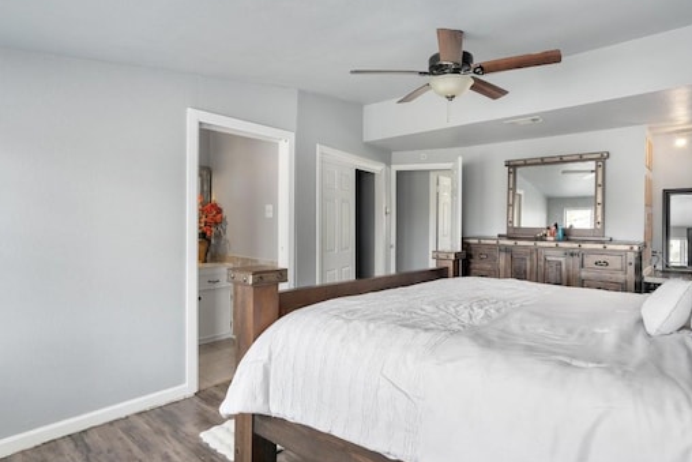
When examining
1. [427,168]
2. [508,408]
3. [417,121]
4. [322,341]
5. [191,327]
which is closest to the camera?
[508,408]

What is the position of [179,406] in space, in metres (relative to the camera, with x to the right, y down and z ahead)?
(-1.16, 1.24, 3.18)

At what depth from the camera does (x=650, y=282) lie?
355cm

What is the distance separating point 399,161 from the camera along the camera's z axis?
5.22 m

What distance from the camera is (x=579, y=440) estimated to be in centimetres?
108

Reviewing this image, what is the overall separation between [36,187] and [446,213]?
15.0 feet

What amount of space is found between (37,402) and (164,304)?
0.88 m

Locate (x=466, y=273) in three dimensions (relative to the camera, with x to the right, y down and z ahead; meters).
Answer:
(1.31, 0.45, 4.55)

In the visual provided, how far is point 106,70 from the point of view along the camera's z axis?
2984 millimetres

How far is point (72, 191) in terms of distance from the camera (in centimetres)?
287

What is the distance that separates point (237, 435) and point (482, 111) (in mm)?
3044

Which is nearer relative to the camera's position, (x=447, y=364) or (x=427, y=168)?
(x=447, y=364)

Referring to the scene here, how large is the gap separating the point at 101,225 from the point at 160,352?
989 millimetres

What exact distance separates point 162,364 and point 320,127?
8.06 feet

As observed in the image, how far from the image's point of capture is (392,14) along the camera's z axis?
2369mm

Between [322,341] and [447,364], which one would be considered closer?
[447,364]

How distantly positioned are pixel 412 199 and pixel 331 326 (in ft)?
15.3

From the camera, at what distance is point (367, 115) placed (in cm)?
466

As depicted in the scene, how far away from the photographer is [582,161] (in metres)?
3.97

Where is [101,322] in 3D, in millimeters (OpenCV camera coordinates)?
(-1598, 598, 3005)

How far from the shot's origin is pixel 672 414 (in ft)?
3.30

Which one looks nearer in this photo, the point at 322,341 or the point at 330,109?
the point at 322,341

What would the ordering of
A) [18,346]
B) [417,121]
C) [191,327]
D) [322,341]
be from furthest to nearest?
[417,121]
[191,327]
[18,346]
[322,341]
